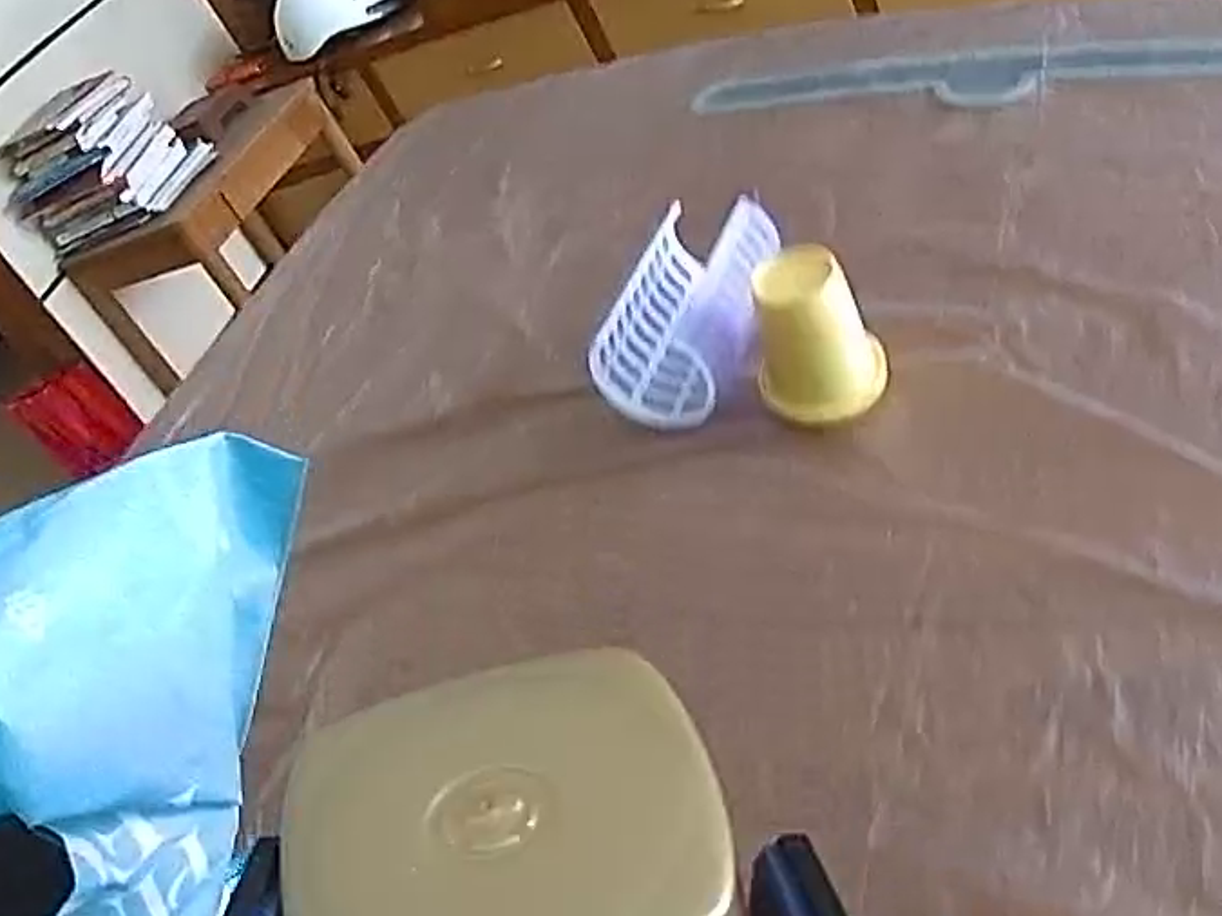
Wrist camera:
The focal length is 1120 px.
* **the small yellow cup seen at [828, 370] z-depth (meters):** 0.29
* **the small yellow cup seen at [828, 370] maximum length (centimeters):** 5
